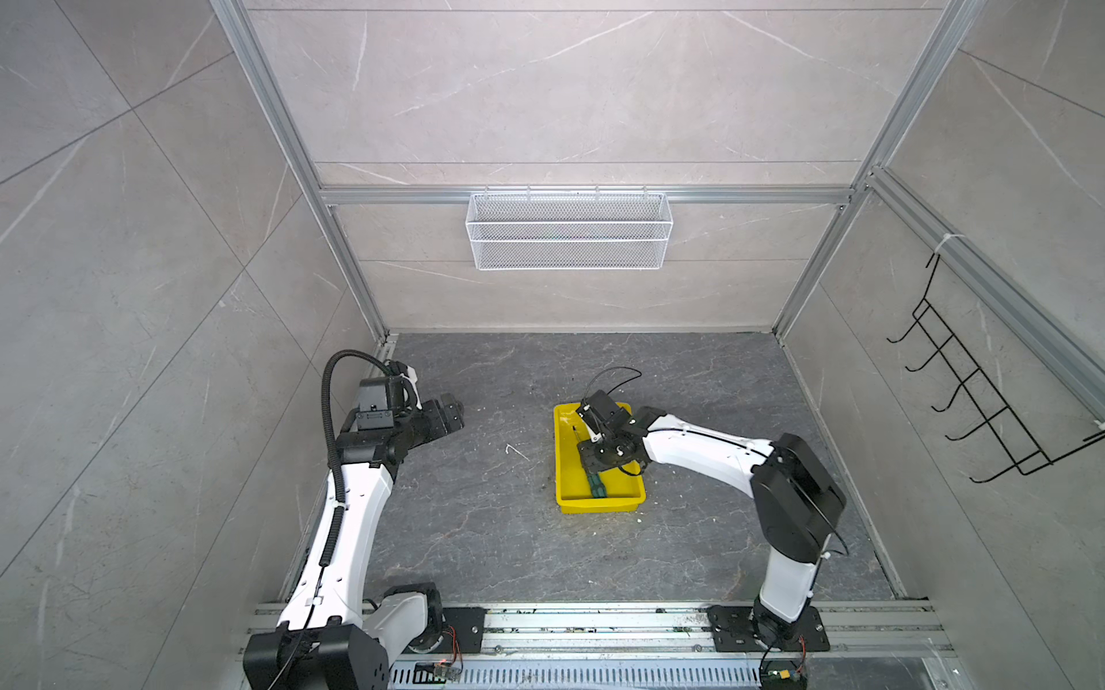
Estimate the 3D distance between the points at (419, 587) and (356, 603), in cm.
26.9
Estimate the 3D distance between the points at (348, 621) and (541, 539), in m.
0.499
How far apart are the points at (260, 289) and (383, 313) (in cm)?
45.6
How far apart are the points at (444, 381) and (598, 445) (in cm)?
51.1
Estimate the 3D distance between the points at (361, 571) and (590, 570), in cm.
49.0
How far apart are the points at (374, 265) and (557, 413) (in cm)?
62.2
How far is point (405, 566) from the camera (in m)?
0.819
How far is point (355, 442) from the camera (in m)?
0.534
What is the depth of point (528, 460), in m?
0.966
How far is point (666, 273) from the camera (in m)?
1.126
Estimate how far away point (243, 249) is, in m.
0.740
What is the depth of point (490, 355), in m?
1.178
